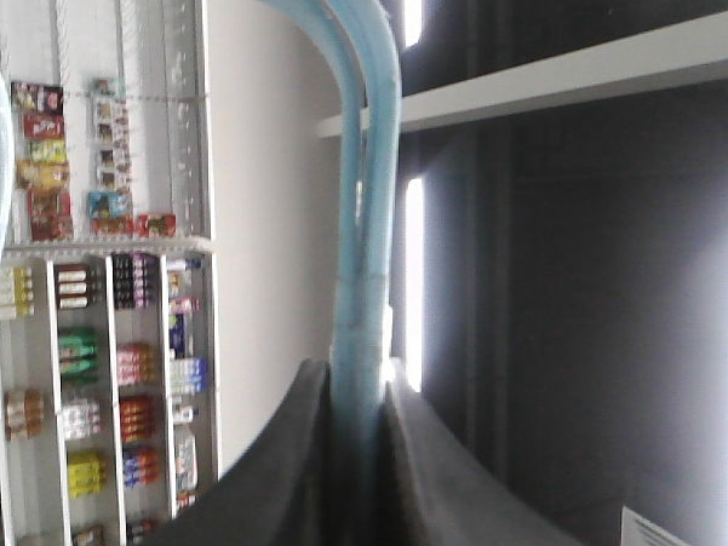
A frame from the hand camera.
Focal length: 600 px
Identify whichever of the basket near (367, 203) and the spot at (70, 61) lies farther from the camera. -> the spot at (70, 61)
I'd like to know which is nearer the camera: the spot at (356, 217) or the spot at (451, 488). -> the spot at (451, 488)
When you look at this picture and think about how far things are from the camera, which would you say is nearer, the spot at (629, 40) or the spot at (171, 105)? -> the spot at (629, 40)
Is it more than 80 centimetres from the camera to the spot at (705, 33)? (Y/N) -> Y
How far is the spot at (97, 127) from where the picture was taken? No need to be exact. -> about 363 centimetres
